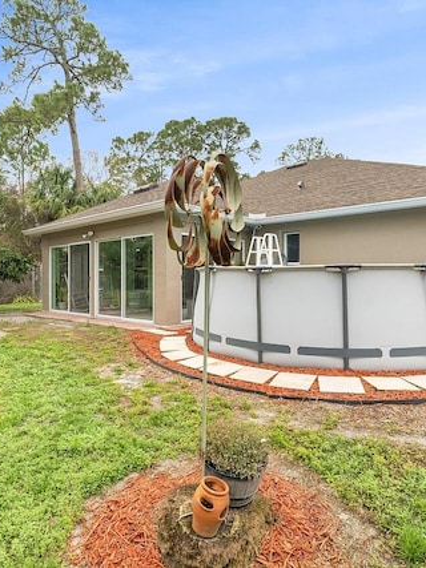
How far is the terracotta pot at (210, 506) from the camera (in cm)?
168.2
